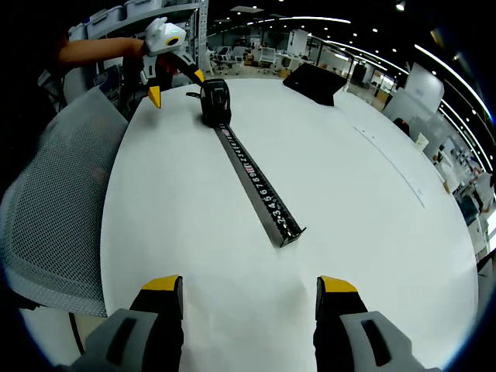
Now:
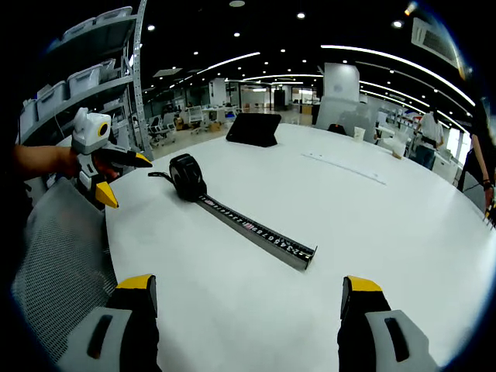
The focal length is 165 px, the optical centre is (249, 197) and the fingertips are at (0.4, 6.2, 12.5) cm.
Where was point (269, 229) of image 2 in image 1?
[267, 181]
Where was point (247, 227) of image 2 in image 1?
[247, 170]
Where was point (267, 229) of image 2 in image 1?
[265, 181]
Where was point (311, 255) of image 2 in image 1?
[294, 235]
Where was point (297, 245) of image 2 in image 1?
[287, 214]
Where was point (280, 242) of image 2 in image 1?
[270, 201]
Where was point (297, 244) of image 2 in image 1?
[288, 213]
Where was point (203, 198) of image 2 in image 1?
[222, 127]
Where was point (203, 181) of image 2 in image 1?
[229, 110]
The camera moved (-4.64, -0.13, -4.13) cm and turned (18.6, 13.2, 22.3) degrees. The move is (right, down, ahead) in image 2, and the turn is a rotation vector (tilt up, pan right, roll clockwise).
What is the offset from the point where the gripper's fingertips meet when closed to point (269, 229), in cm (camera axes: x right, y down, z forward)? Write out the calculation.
Same point in image 1: (267, 181)
Lens distortion: small
With the camera's turn undone = (267, 181) rotated by (-18.6, -13.2, -22.3) degrees = (232, 236)
Shift in x = 232 - 269 = -37 px
Pixels from centre = 232 - 249 = -17 px
Depth = (focal length × move right - pixels from centre × move ahead) / shift = (165 × (-4.64) - (-17) × (-4.13)) / (-37) = (-765.6 - 70.21) / (-37) = -835.81 / (-37) = 22.6 cm
Right of the camera = (x - centre x) × depth / focal length = (269 - 249) × 22.6 / 165 = 2.7 cm
Down from the camera = (y - centre y) × depth / focal length = (229 - 197) × 22.6 / 165 = 4.4 cm
From the fingertips = (right, down, depth) - fingertips = (2.7, 4.4, 22.6) - (0.4, 6.2, 12.5) = (2.3, -1.8, 10.1) cm
Between the fingers? no
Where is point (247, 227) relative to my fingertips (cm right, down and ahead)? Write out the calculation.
Same point in image 1: (247, 170)
Lens distortion: small
With the camera's turn undone = (247, 170) rotated by (-18.6, -13.2, -22.3) degrees = (209, 233)
Shift in x = 209 - 247 = -38 px
Pixels from centre = 209 - 249 = -40 px
Depth = (focal length × move right - pixels from centre × move ahead) / shift = (165 × (-4.64) - (-40) × (-4.13)) / (-38) = (-765.6 - 165.2) / (-38) = -930.8 / (-38) = 24.5 cm
Right of the camera = (x - centre x) × depth / focal length = (247 - 249) × 24.5 / 165 = -0.3 cm
Down from the camera = (y - centre y) × depth / focal length = (227 - 197) × 24.5 / 165 = 4.5 cm
From the fingertips = (right, down, depth) - fingertips = (-0.3, 4.5, 24.5) - (0.4, 6.2, 12.5) = (-0.7, -1.7, 12.0) cm
Between the fingers? no
